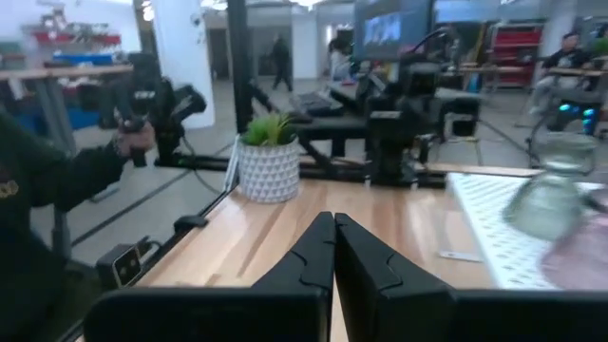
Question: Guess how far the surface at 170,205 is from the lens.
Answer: 2.4 metres

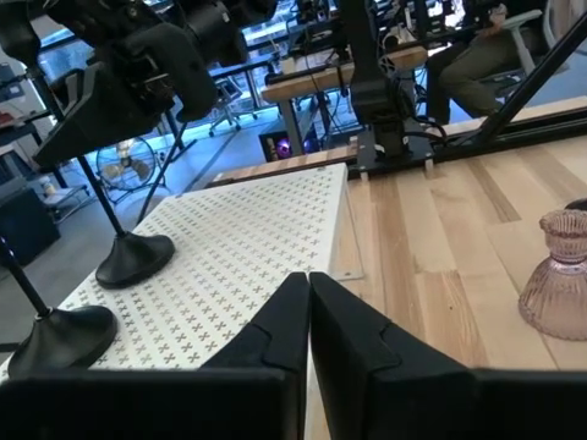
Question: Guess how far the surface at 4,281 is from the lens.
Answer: 3.0 metres

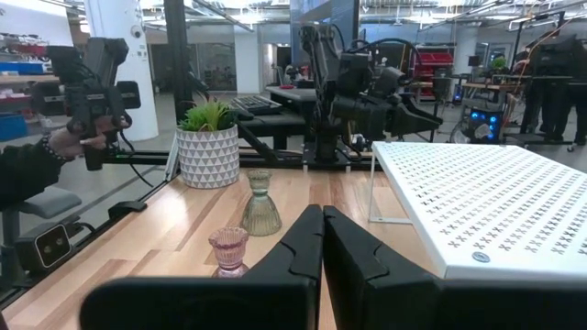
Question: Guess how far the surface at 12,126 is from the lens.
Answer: 3.0 metres

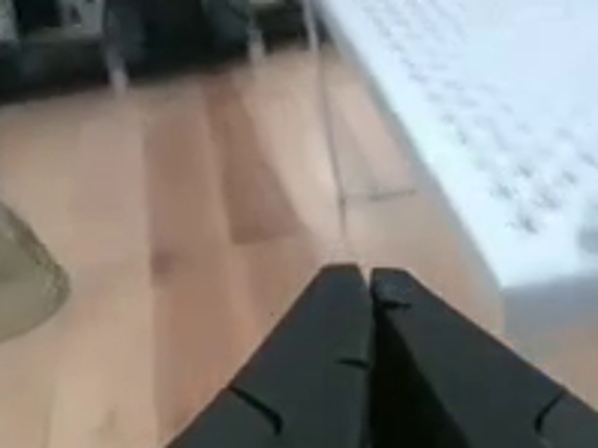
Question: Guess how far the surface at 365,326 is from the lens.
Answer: 0.1 metres

